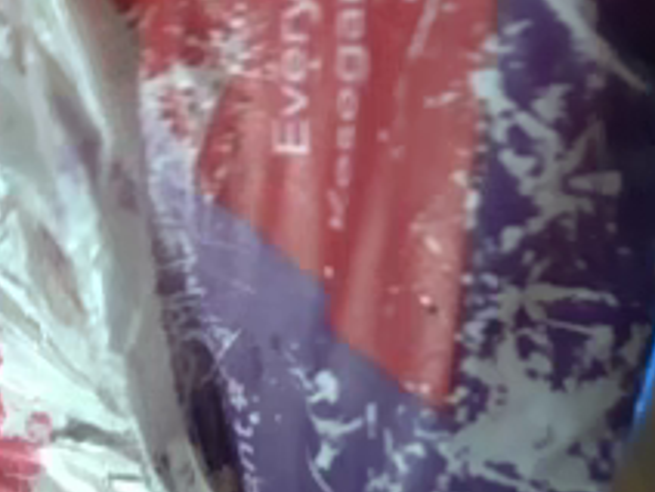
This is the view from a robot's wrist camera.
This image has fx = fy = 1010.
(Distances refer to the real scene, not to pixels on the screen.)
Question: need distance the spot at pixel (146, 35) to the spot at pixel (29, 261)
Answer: about 20 millimetres

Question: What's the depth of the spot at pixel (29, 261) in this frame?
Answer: about 74 millimetres

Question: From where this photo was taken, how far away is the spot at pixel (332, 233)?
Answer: about 60 millimetres

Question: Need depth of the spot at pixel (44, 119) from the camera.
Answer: about 71 millimetres

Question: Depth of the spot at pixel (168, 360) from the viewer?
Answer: about 69 millimetres

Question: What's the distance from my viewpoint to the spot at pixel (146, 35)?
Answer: about 66 millimetres

